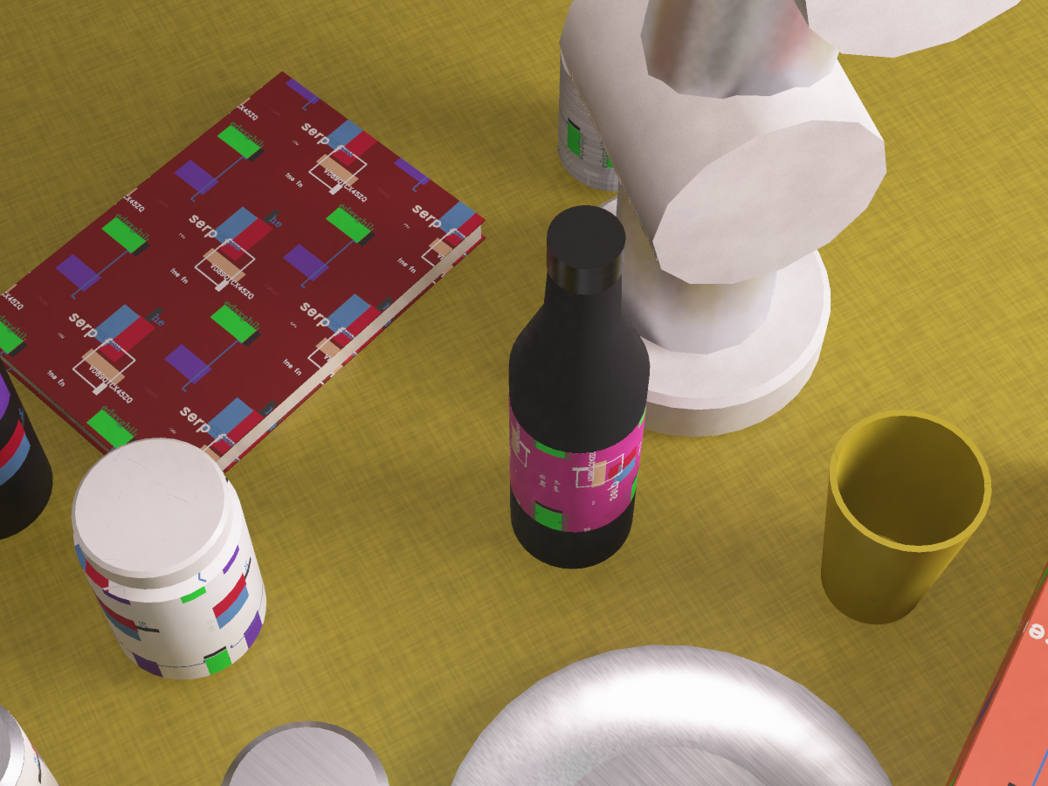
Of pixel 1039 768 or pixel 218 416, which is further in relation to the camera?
pixel 218 416

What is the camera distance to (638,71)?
2.488 ft

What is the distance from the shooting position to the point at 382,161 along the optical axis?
977 millimetres

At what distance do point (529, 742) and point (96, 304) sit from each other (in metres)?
0.322

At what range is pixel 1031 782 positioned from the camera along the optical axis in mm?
751

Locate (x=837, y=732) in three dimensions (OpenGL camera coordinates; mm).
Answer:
(141, -153, -815)

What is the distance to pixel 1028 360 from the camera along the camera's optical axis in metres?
0.933

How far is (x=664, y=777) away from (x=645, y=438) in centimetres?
17.7

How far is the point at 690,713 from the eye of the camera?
82.5 cm

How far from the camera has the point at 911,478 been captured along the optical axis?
2.739 ft

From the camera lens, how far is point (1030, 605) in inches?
32.88

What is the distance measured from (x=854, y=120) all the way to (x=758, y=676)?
0.259 m

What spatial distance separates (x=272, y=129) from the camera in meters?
0.988

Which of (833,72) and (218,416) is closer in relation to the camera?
(833,72)

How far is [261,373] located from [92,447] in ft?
0.302

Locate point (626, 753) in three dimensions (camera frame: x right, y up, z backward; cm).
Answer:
(4.6, -16.3, -82.1)

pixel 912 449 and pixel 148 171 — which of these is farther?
pixel 148 171
